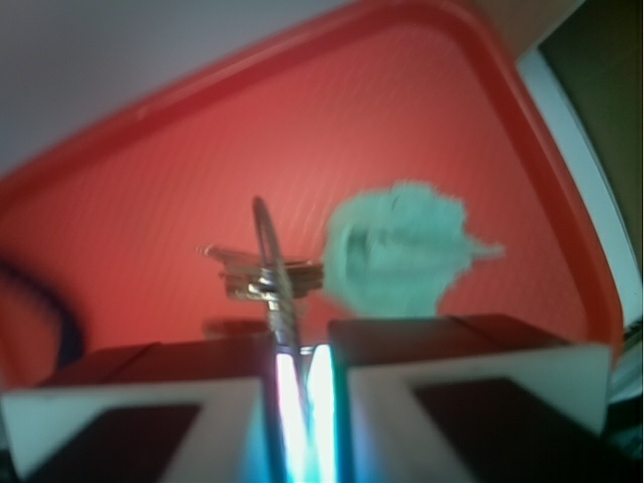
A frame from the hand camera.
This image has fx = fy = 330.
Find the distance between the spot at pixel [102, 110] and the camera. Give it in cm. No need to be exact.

22cm

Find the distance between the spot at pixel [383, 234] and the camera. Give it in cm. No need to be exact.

22cm

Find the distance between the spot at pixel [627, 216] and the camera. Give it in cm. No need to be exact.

21cm

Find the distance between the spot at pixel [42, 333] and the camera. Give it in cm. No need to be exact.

22cm

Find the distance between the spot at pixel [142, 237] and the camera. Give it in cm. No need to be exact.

22cm

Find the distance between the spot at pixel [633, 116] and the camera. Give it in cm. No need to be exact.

18cm

